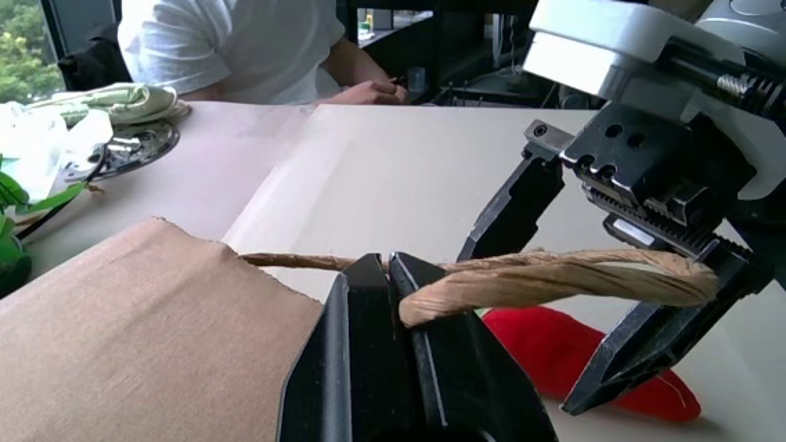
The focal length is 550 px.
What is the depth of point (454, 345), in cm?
6.7
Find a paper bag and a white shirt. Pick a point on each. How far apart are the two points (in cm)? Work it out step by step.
Paper bag: pixel (89, 423), depth: about 15.0 cm
White shirt: pixel (215, 10), depth: about 87.2 cm
Gap across the image: about 45.5 cm
Depth gap = 87.2 - 15.0 = 72.2 cm
Distance = sqrt(gap across the image^2 + depth gap^2) = sqrt(45.5^2 + 72.2^2) = 85.3 cm
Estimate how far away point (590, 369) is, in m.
0.20
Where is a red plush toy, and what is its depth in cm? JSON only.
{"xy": [551, 342], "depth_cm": 24.0}
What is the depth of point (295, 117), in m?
0.70
